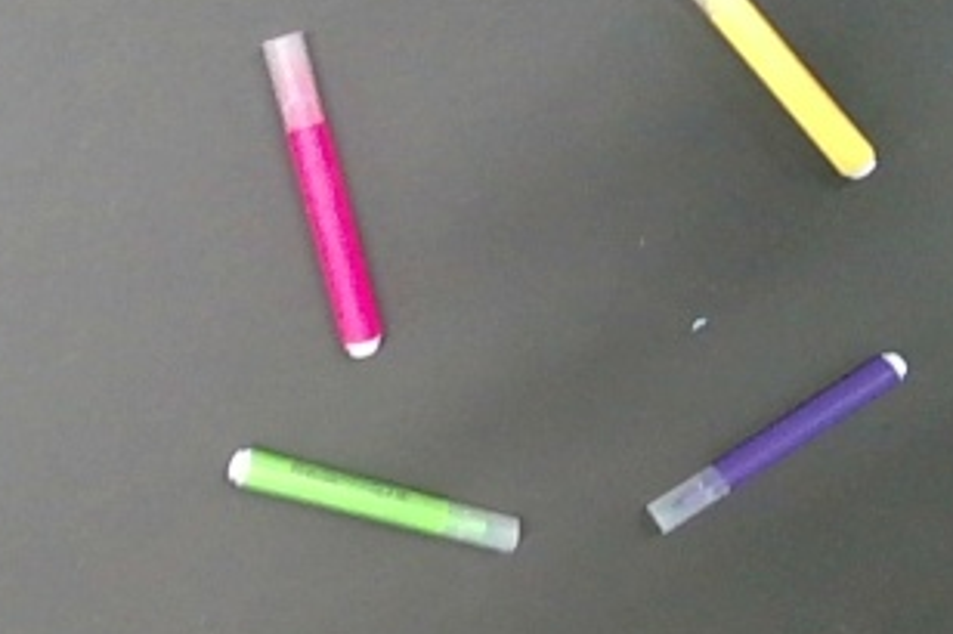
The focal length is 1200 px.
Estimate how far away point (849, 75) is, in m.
0.51
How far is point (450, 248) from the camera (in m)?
0.51
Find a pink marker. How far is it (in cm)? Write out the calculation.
Position in the image: (320, 174)
Edges: (284, 38), (367, 355)
Size in pixels = √((367 - 284)² + (355 - 38)²) = 328 px
Real size ≈ 13.3 cm
Depth = focal length · real size / size in pixels = 1200 · 13.3 / 328 = 48.7 cm
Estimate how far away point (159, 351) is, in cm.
50.8
